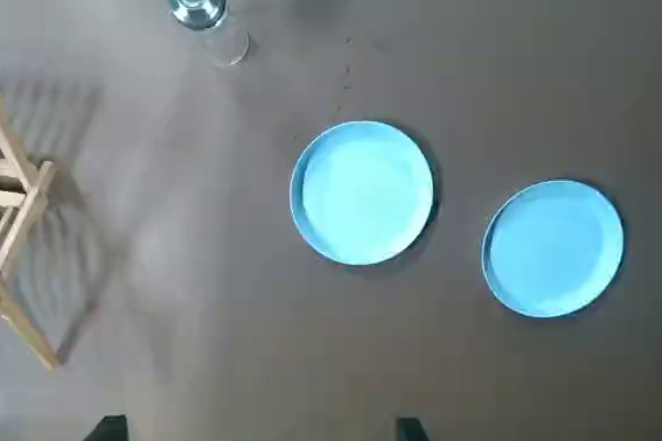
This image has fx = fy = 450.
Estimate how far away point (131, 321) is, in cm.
64.9
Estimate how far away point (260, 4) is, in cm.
55.7
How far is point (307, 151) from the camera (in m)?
0.583
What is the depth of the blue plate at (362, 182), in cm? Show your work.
True size ≈ 18.6 cm
Edges: (361, 121), (361, 264)
Size in the image = 264 − 121 = 143 px
Distance = focal length × true size / size in the image = 450 × 18.6 / 143 = 58.5 cm
